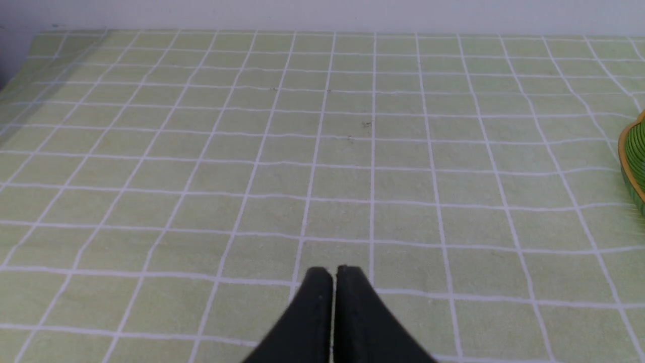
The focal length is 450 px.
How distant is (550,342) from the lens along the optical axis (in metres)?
0.28

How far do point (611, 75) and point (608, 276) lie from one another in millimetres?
300

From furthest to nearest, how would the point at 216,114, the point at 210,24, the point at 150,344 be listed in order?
the point at 210,24
the point at 216,114
the point at 150,344

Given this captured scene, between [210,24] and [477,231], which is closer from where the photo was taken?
[477,231]

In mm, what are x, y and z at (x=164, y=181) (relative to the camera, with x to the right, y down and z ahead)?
(-140, -5, 399)

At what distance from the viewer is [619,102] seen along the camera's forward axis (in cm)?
47.1

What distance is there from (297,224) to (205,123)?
0.17 metres

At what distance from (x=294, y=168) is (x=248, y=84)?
16.1 centimetres

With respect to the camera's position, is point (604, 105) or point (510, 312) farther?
point (604, 105)

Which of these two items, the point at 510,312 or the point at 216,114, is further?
the point at 216,114

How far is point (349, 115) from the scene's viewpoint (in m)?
0.47

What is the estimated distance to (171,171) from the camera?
40.9cm

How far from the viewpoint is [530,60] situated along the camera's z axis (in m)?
0.54

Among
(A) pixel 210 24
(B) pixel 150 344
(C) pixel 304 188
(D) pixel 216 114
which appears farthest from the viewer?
(A) pixel 210 24

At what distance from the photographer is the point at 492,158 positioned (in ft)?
1.35

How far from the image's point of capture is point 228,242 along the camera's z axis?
34.4 centimetres

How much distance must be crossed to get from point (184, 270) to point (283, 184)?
4.41 inches

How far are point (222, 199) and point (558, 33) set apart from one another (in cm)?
48.8

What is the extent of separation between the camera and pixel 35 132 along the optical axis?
0.46 m

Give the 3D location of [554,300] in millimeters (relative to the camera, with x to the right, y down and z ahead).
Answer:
(150, 75, 300)

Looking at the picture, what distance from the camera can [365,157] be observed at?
1.366 feet

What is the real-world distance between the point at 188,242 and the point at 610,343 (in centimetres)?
28.9

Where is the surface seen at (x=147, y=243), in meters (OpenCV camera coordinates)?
(-0.134, 0.043, 0.347)
